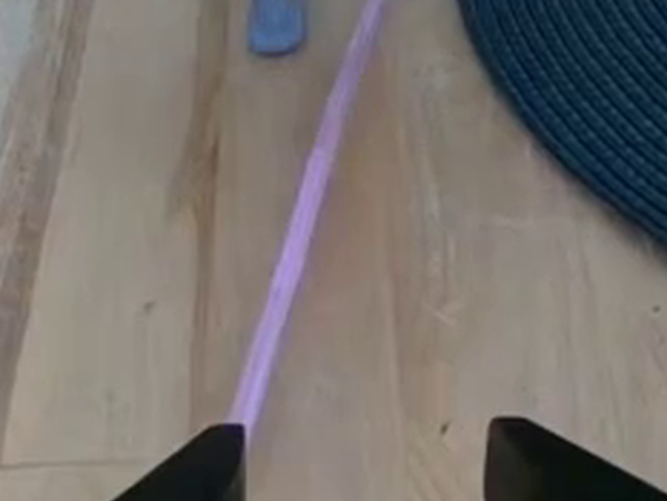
Can you tell how much farther the camera is from the point at [127, 67] than from the point at [213, 227]? I need it in inches. Answer in JSON.
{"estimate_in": 1.8}
What depth would a depth sensor at the camera report for the point at [121, 402]? I need it in inches. Answer in JSON.
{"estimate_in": 8.6}
Is the point at [662, 178] less than 7 inches from the camera? Answer in JSON.
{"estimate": false}
